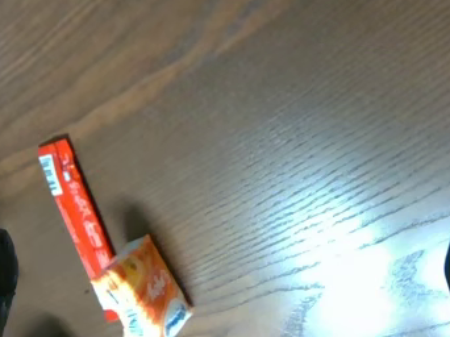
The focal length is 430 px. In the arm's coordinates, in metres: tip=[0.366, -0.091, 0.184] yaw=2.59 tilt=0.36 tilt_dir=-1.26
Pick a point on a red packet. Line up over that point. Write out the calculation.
Red packet: at (67, 184)
Going straight down, the gripper lands at: (308, 107)
Gap right in the picture ≈ -0.184 m
Gap up in the picture ≈ -0.072 m
Picture right, in the arm's axes = (cos(yaw), sin(yaw)) = (cos(2.59), sin(2.59)) = (-0.852, 0.524)
Picture up, in the arm's axes = (-sin(yaw), cos(yaw)) = (-0.524, -0.852)
Move = gap right · picture right + gap up · picture up = -0.184 · (-0.852, 0.524) + (-0.072) · (-0.524, -0.852) = (0.194, -0.035) m
New position = tip + move = (0.366, -0.091) + (0.194, -0.035) = (0.560, -0.126) m
Distance to move = √(0.194² + (-0.035)²) = 0.197 m
Lined up already (within 0.02 m)? 0.197 ≥ 0.02, so no
